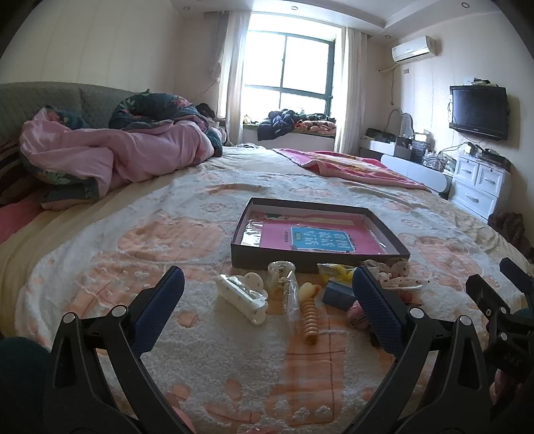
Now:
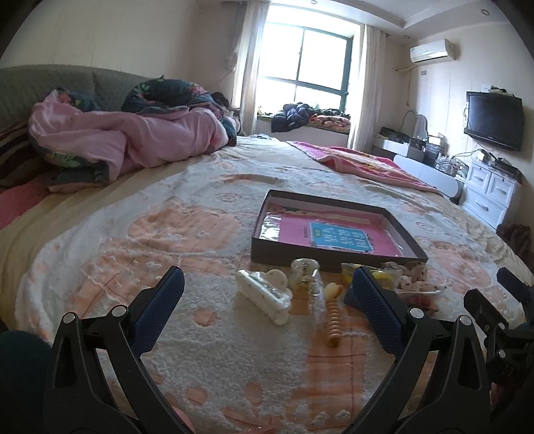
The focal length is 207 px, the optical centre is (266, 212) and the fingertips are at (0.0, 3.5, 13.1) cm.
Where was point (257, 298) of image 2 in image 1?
[235, 300]
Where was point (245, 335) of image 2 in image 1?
[225, 335]
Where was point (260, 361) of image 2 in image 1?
[238, 358]
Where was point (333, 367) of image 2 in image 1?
[311, 364]
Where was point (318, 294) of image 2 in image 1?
[292, 293]
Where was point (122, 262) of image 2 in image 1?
[113, 272]
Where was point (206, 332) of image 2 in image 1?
[188, 332]
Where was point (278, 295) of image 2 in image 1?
[254, 296]
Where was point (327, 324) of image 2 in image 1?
[303, 322]
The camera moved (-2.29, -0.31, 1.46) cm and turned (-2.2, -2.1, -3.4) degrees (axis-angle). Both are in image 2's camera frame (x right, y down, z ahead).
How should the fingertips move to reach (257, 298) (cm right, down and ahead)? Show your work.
In image 1: (235, 300)
Lens distortion: too large to triangulate
Estimated depth ≈ 20.4 cm
Right of the camera ≈ -0.9 cm
Down from the camera ≈ 9.0 cm
Offset = (right, down, depth) - fingertips = (-0.9, 9.0, 20.4) - (0.0, 3.5, 13.1) = (-0.9, 5.5, 7.3) cm
Is that point where the fingertips would close? no
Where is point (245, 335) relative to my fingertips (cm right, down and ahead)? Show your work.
In image 1: (225, 335)
Lens distortion: too large to triangulate
Estimated depth ≈ 17.6 cm
Right of the camera ≈ -2.0 cm
Down from the camera ≈ 12.1 cm
Offset = (right, down, depth) - fingertips = (-2.0, 12.1, 17.6) - (0.0, 3.5, 13.1) = (-2.0, 8.6, 4.5) cm
Is that point where the fingertips would close? no
